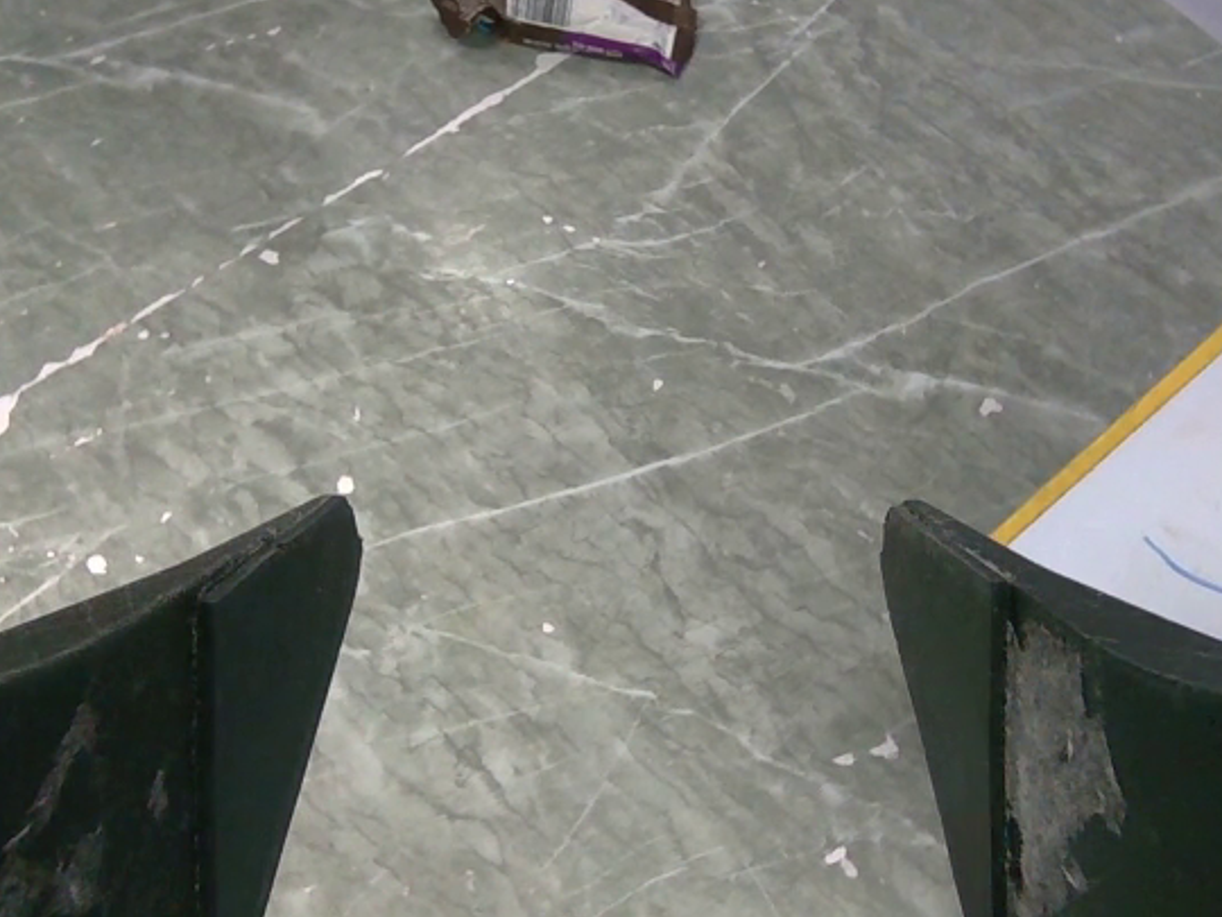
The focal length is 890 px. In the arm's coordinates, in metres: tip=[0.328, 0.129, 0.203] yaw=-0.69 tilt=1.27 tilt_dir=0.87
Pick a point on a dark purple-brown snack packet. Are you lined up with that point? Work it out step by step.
Dark purple-brown snack packet: pixel (557, 1)
Going straight down, the gripper lands at: (619, 655)
Error right in the picture ≈ -0.035 m
Error up in the picture ≈ 0.292 m
Picture right, in the arm's axes = (cos(yaw), sin(yaw)) = (cos(-0.69), sin(-0.69)) = (0.771, -0.637)
Picture up, in the arm's axes = (-sin(yaw), cos(yaw)) = (0.637, 0.771)
Move = error right · picture right + error up · picture up = -0.035 · (0.771, -0.637) + 0.292 · (0.637, 0.771) = (0.159, 0.247) m
Target = tip + move = (0.328, 0.129) + (0.159, 0.247) = (0.487, 0.376) m
Length of the move = √(0.159² + 0.247²) = 0.294 m
Lined up (within 0.02 m)? 0.294 ≥ 0.02, so no
